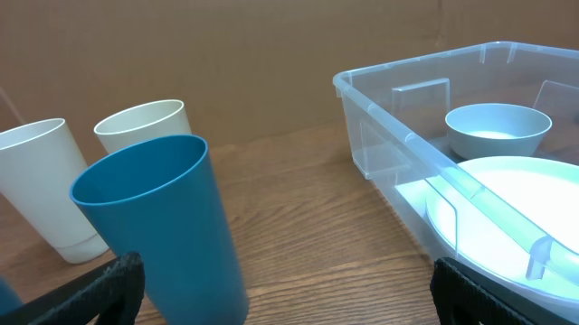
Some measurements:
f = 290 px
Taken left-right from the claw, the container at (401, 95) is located 16.9cm to the right.
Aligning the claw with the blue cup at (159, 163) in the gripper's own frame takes 10.7cm to the left and 3.3cm down.
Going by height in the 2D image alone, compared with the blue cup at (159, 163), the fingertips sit lower.
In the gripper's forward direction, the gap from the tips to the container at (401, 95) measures 38.2cm.
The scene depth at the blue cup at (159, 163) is 23.9cm.
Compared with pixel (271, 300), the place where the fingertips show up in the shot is higher.
